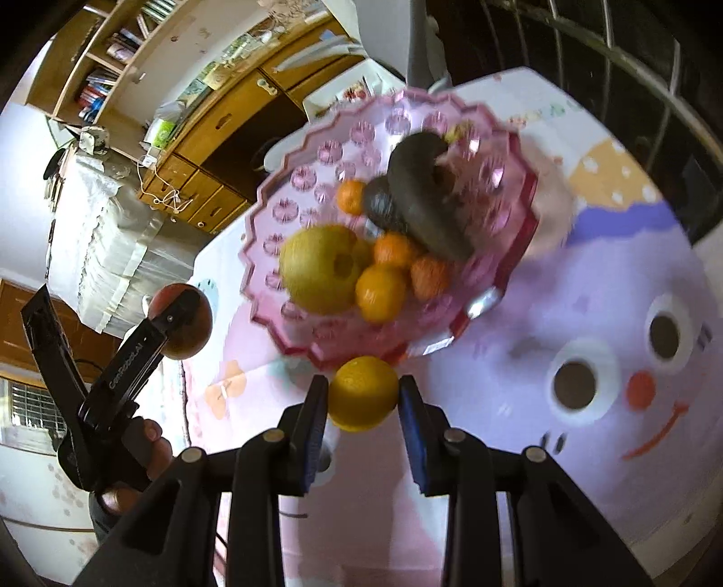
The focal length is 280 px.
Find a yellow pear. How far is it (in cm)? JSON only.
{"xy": [318, 268], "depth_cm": 19.2}
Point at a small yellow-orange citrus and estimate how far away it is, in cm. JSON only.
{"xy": [362, 393], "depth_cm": 11.3}
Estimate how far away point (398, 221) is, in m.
0.208
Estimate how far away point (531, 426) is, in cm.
17.1
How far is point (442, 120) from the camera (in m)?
0.210
